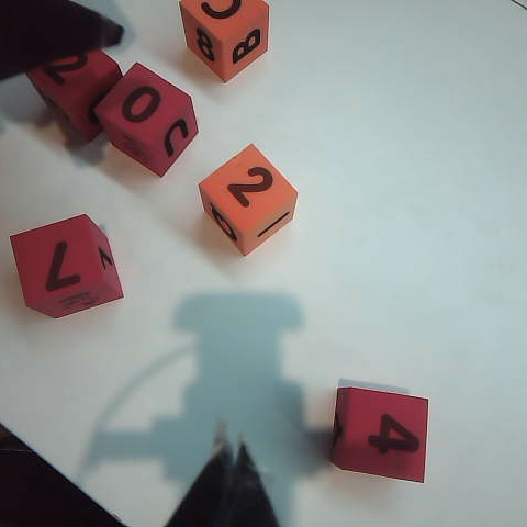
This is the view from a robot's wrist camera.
Question: Tell me the width of the red block seen at (67, 269) in the real world. Roughly is fine.
Answer: 0.06 meters

Question: Can you tell how far the red block seen at (67, 269) is from the camera? Roughly is fine.
Answer: 0.33 meters

